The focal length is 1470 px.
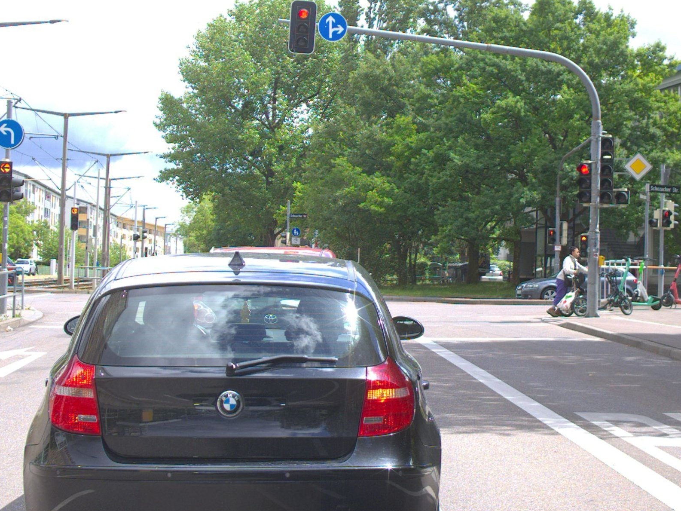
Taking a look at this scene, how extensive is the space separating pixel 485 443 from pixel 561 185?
46410mm

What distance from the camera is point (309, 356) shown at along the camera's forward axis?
6.09 meters

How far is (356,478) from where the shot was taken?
5.56 meters

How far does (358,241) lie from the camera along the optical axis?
73.0m

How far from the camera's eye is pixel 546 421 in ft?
41.7

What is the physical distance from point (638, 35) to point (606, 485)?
173 feet

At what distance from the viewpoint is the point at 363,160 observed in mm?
72114

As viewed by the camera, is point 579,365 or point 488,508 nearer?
point 488,508

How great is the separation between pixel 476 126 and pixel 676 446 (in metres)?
47.9

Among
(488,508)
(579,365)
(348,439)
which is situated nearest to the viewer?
(348,439)

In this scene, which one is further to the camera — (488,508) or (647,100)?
(647,100)

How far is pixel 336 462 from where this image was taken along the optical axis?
547cm

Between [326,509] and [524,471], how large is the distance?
15.0 ft

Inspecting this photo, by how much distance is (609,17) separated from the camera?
197 feet

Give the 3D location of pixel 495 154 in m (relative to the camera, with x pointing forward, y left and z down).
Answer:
(57.14, -5.98, -3.91)

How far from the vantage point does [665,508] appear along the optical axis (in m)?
8.50

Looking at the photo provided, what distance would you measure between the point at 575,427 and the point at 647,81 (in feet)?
148

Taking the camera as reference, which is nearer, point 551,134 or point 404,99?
point 551,134

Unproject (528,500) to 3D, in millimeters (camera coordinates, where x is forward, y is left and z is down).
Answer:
(8764, -1113, 1441)

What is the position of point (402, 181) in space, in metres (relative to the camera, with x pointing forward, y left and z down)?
(65.30, -2.76, -3.25)

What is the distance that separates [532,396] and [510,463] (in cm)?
479

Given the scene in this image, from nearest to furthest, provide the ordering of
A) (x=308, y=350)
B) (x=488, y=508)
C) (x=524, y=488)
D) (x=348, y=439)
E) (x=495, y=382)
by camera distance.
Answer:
1. (x=348, y=439)
2. (x=308, y=350)
3. (x=488, y=508)
4. (x=524, y=488)
5. (x=495, y=382)

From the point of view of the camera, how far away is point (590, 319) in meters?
29.4
